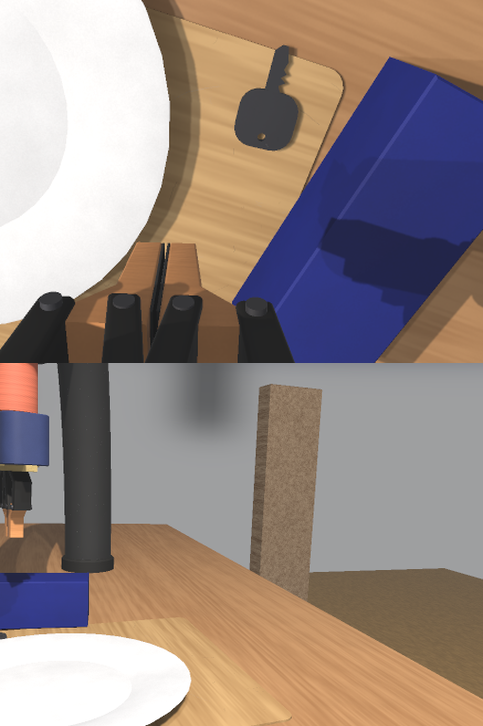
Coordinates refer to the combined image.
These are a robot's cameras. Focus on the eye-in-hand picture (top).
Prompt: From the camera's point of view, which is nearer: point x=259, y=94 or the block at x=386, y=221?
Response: Going with the block at x=386, y=221.

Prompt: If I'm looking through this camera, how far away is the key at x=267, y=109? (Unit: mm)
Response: It's roughly 232 millimetres from the lens.

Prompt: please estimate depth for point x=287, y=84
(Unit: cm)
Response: It's roughly 23.2 centimetres from the lens.

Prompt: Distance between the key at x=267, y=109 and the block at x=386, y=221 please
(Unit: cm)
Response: It's about 7.4 centimetres.

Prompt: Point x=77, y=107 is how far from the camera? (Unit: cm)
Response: I'd estimate 22.6 centimetres.

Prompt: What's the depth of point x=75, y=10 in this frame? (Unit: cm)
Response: Point x=75, y=10 sits about 20.7 centimetres away.

